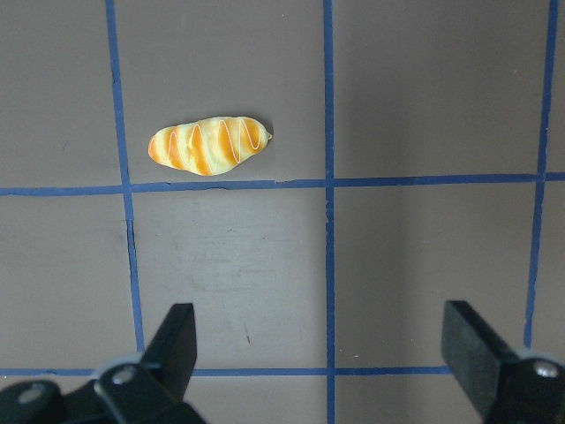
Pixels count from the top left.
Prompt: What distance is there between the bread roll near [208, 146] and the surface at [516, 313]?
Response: Somewhere around 0.415 m.

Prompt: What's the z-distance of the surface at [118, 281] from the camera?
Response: Around 0.514 m.

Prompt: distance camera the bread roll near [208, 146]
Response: Maybe 0.440 m.

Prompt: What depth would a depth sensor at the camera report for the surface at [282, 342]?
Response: Estimated at 0.521 m.

